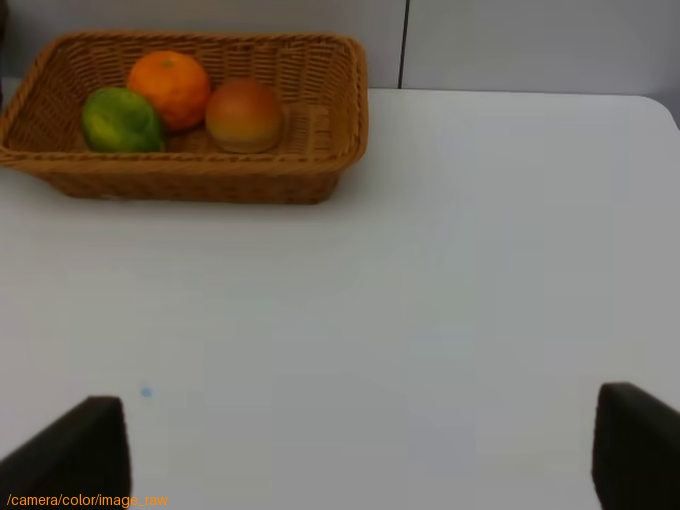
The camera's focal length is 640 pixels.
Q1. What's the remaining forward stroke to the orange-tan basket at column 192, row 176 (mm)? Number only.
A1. 395

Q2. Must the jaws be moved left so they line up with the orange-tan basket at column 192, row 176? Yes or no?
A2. Yes.

